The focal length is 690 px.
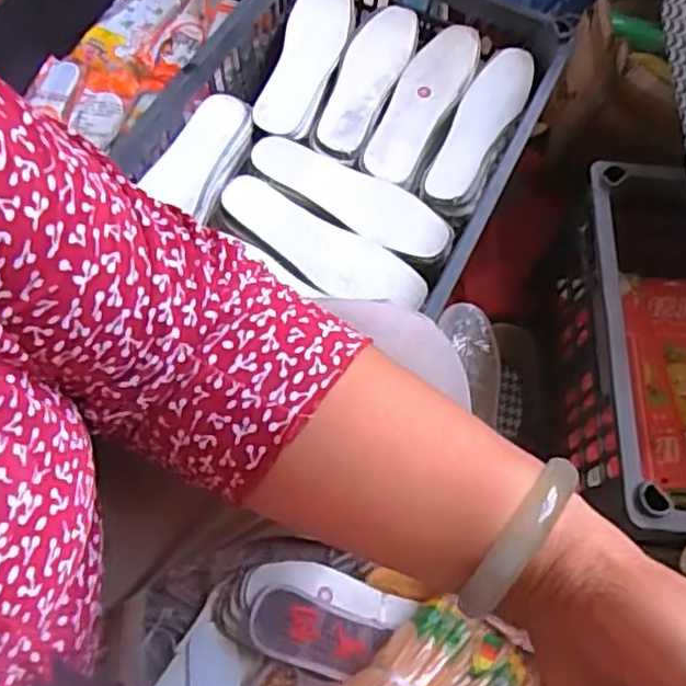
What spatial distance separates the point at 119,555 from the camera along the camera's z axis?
466 millimetres

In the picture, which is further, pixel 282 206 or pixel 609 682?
pixel 282 206

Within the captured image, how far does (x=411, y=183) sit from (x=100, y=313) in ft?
1.710

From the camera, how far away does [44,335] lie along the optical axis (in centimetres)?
25.7

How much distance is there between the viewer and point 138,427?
336mm

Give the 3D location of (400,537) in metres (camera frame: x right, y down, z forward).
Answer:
(0.024, 0.077, 0.304)

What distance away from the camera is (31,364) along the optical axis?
0.269m

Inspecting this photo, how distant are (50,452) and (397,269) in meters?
0.470

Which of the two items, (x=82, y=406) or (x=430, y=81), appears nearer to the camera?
(x=82, y=406)

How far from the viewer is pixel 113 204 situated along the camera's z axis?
0.874ft

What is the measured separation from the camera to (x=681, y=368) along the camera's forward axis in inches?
32.26

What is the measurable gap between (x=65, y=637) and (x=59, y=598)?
0.212 ft

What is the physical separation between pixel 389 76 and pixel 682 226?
365 millimetres

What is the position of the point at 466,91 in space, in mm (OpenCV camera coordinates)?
(141, -290, 760)

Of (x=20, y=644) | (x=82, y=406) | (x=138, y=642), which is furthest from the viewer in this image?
(x=138, y=642)

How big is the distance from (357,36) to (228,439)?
24.40 inches

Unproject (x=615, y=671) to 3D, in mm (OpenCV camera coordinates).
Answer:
(93, 109, 261)

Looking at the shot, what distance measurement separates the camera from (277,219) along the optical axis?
2.300 ft

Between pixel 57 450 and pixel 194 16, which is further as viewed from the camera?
pixel 194 16

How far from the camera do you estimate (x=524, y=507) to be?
0.286 m

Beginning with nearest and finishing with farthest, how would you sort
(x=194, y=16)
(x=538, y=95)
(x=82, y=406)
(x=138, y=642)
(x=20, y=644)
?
1. (x=20, y=644)
2. (x=82, y=406)
3. (x=538, y=95)
4. (x=138, y=642)
5. (x=194, y=16)

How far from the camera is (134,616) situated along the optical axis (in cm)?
76.6

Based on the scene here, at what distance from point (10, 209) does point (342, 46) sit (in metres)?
0.647
